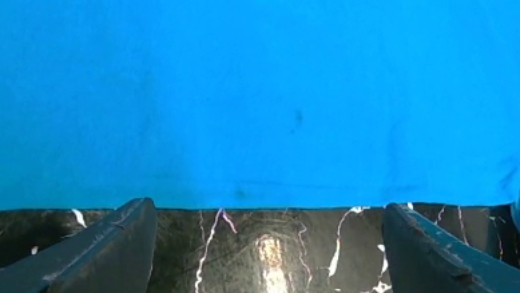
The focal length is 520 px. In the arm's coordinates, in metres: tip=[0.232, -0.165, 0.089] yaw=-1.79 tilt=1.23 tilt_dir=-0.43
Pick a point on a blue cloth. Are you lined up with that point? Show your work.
Blue cloth: at (218, 16)
Going straight down, the gripper lands at: (169, 248)
Error right in the image: about 0.014 m
Error up in the image: about 0.111 m
Image right, in the arm's axes = (cos(yaw), sin(yaw)) = (cos(-1.79), sin(-1.79)) = (-0.217, -0.976)
Image up, in the arm's axes = (-sin(yaw), cos(yaw)) = (0.976, -0.217)
Move = error right * image right + error up * image up = 0.014 * (-0.217, -0.976) + 0.111 * (0.976, -0.217) = (0.105, -0.038) m
Goal = tip + move = (0.232, -0.165) + (0.105, -0.038) = (0.337, -0.203) m
Distance to move = sqrt(0.105^2 + (-0.038)^2) = 0.112 m
Lined up (within 0.02 m)? 0.112 >= 0.02, so no
